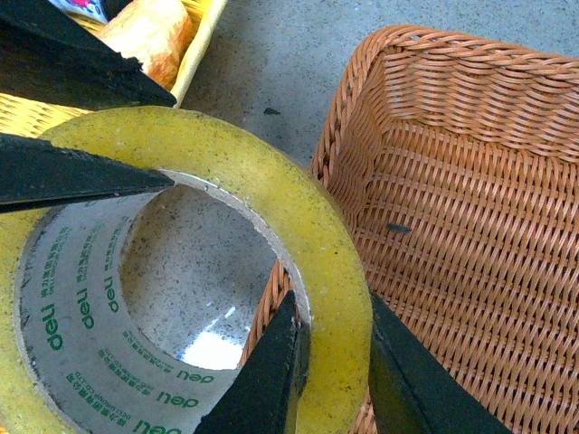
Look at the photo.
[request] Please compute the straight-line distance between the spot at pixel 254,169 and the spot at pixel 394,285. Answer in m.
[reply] 0.181 metres.
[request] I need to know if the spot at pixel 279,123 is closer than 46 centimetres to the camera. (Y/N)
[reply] Y.
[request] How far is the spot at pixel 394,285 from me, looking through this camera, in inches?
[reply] 9.5 inches.
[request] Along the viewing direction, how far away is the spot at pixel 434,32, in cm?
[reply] 21.7 centimetres.
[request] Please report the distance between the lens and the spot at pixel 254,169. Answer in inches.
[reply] 3.4 inches.
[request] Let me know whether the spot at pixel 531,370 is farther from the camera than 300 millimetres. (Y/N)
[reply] N.
